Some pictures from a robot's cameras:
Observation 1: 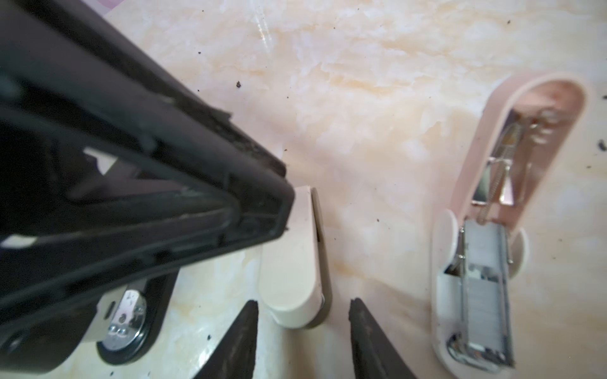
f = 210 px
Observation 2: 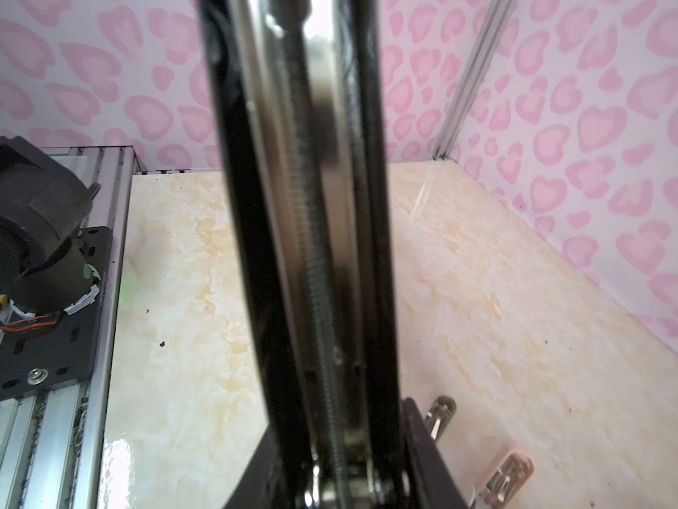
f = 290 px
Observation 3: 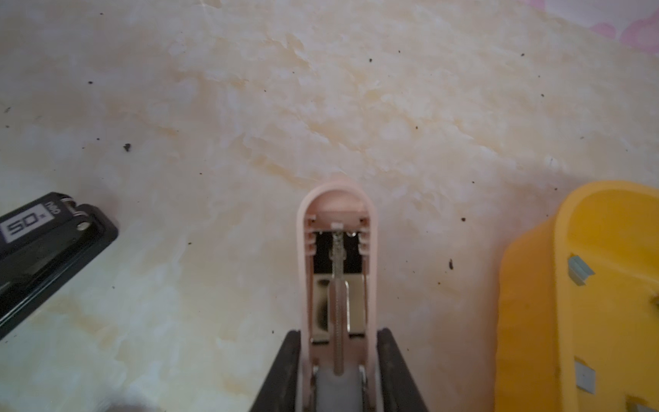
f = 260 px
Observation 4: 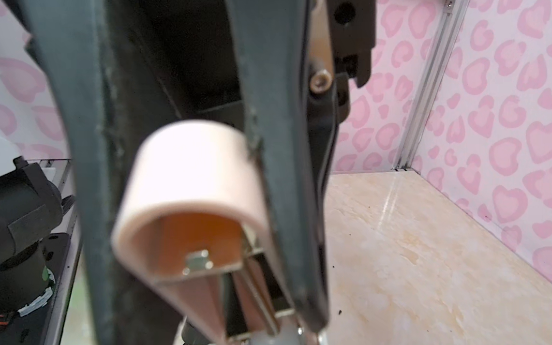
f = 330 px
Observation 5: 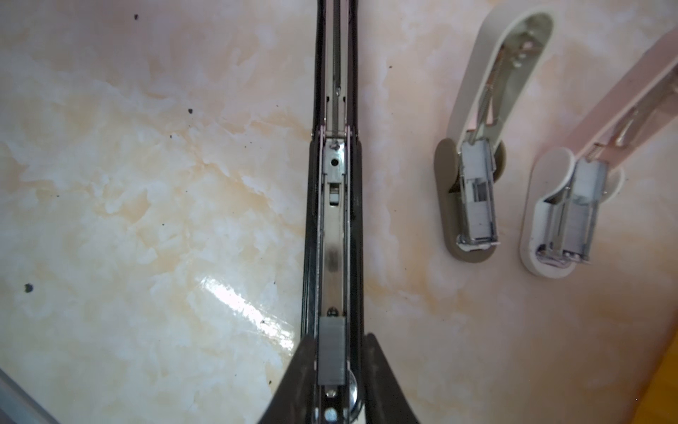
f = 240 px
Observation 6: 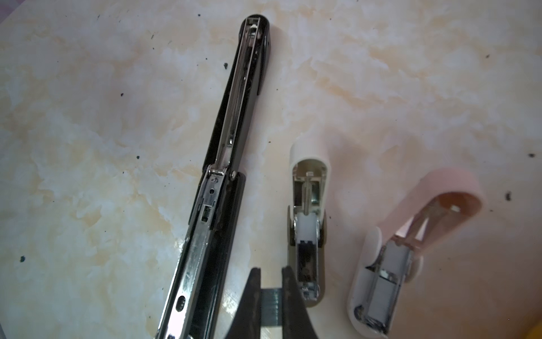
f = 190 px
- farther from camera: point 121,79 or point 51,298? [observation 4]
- Point 51,298
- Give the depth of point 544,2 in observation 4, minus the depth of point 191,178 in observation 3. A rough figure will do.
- 356 mm
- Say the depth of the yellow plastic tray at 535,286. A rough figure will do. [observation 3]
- 134 mm
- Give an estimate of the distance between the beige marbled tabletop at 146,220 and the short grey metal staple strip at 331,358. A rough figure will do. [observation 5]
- 137 mm
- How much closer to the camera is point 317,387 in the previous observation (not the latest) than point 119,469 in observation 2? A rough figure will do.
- 134 mm
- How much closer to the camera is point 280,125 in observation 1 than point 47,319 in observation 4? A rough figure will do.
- 189 mm
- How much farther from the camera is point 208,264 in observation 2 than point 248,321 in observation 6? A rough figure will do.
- 317 mm
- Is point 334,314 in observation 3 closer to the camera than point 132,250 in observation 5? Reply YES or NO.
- YES
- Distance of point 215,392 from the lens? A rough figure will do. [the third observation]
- 150 mm
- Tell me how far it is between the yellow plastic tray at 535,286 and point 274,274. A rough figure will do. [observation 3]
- 152 mm
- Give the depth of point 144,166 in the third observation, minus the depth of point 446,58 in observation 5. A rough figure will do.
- 45 mm
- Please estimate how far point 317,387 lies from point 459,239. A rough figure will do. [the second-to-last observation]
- 100 mm
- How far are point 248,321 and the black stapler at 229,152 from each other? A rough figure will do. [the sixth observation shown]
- 110 mm
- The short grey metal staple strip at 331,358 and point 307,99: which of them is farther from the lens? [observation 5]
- Point 307,99
